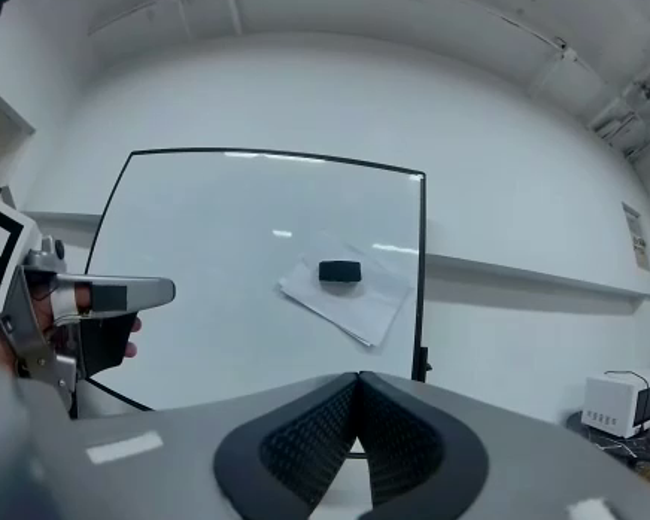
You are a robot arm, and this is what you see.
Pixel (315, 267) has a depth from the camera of 63.2 centimetres.
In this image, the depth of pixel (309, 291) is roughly 61.3 centimetres.
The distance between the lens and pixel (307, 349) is 57.2 centimetres.
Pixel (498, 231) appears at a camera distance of 84.4 centimetres.
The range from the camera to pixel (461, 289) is 91.8 centimetres.
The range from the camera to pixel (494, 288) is 91.4 centimetres.
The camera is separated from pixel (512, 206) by 88.5 centimetres.
